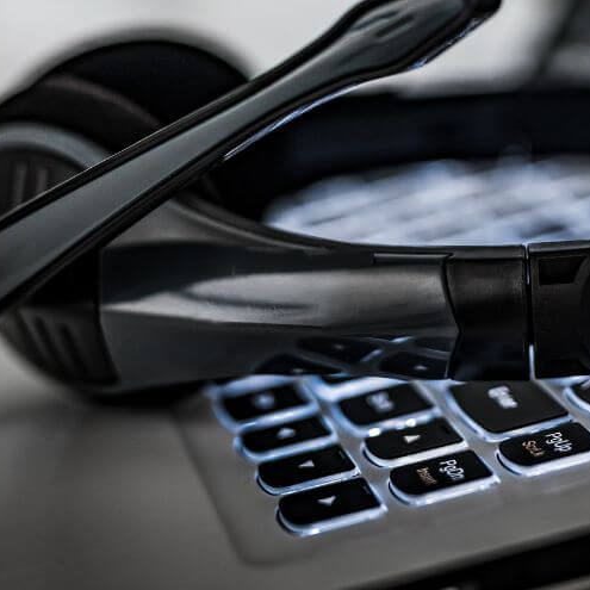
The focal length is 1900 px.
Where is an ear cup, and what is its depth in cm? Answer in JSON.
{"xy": [37, 148], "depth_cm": 33.0}
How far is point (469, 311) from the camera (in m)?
0.31
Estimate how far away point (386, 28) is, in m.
0.29
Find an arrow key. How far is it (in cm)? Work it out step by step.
Pixel: (329, 508)
Opposite edges: (275, 516), (379, 498)
Size in pixels = sqrt((379 - 275)^2 + (516 - 498)^2) = 106 px
Physical size ≈ 1.6 cm
Depth = focal length * physical size / size in pixels = 1900 * 1.6 / 106 = 28.7 cm
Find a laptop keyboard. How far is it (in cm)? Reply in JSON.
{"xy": [494, 420], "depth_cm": 31.1}
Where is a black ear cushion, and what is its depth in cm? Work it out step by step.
Pixel: (154, 74)
Opposite edges: (48, 68), (244, 81)
Size in pixels = sqrt((244 - 48)^2 + (81 - 68)^2) = 196 px
Physical size ≈ 3.4 cm
Depth = focal length * physical size / size in pixels = 1900 * 3.4 / 196 = 33.0 cm
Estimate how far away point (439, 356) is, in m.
0.31
